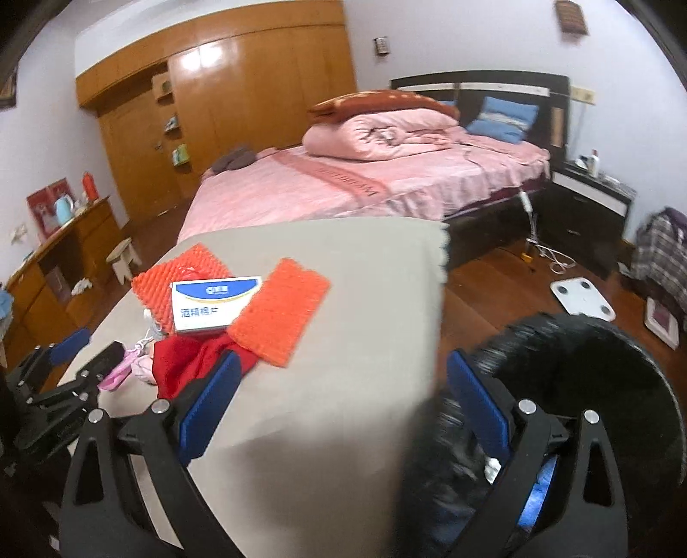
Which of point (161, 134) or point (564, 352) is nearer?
point (564, 352)

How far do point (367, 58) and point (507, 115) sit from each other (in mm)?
2160

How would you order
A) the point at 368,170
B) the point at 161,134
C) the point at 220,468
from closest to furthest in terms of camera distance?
the point at 220,468 → the point at 368,170 → the point at 161,134

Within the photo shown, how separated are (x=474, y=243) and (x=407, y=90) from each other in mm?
1940

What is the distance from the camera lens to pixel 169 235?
87.99 inches

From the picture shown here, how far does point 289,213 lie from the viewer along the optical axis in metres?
0.751

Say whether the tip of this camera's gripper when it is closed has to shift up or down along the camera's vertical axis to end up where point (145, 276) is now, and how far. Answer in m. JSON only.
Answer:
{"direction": "up", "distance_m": 0.042}

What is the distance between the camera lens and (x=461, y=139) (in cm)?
135.1

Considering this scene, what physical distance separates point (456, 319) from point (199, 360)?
86.7cm

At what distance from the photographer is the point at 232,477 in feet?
0.508

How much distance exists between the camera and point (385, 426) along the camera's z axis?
18.4 centimetres

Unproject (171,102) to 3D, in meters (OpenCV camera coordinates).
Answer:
(-2.118, -2.186, 2.112)

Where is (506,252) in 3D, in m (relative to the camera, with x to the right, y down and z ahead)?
(0.831, -0.148, 1.163)

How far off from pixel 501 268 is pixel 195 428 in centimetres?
127.8

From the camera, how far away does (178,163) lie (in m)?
2.541

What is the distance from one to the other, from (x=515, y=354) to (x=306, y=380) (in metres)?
0.188

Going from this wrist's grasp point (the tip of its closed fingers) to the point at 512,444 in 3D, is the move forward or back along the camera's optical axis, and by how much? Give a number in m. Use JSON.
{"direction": "back", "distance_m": 0.077}

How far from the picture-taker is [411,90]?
1995mm

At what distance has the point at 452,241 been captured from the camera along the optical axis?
3.364 ft

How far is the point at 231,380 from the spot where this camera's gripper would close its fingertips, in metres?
0.058

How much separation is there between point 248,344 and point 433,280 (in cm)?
25.1

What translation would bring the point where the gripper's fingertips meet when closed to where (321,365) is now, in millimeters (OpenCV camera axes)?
(-23, 44, 114)

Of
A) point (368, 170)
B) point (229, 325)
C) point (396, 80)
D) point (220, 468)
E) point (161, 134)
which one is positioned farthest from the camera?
point (161, 134)

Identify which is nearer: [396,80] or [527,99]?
[527,99]

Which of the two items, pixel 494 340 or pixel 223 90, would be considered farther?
pixel 223 90

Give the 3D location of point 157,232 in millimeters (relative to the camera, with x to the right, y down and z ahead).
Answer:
(-2137, -561, 2420)

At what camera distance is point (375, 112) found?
3.295ft
